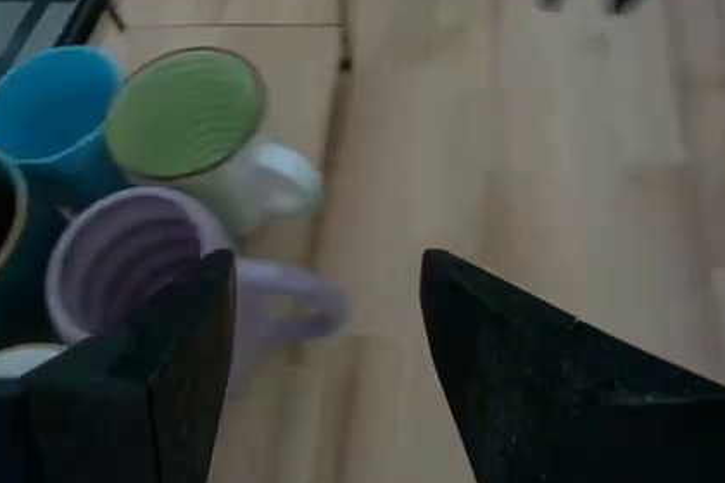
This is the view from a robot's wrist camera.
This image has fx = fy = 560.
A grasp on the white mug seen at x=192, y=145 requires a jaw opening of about 2.7 in.
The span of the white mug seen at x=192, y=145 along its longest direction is 4.6 in.
